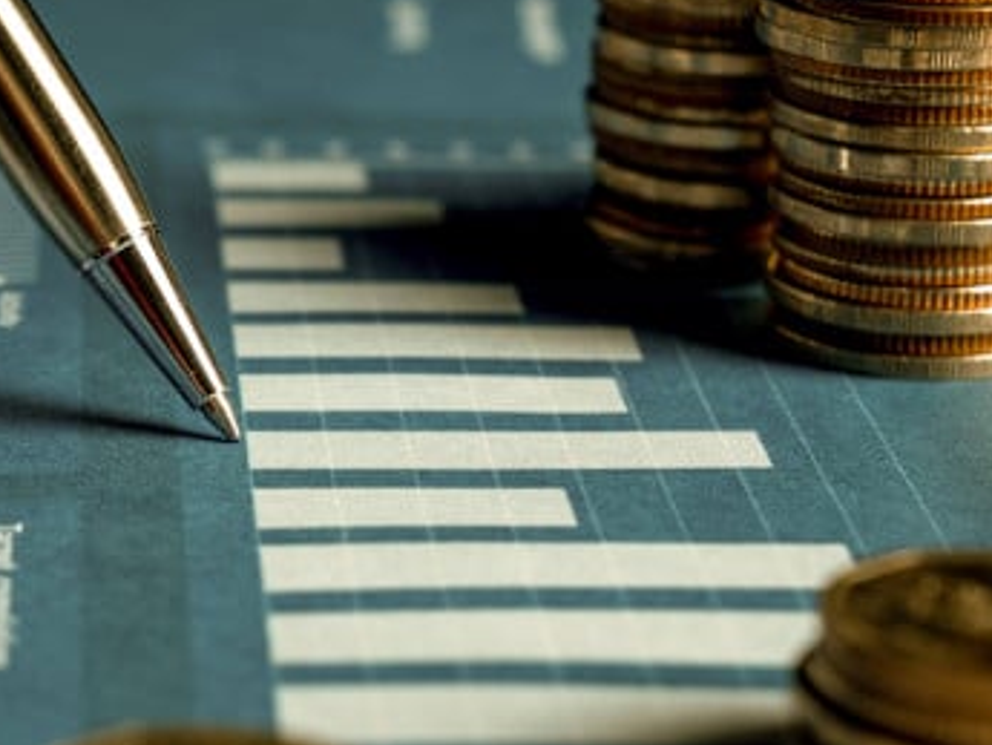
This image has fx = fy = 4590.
The range from the camera to the gold coin at (x=677, y=130) is 52.3 cm.
From where the picture was taken, the shiny copper coin at (x=680, y=58) is about 52.0 cm away.
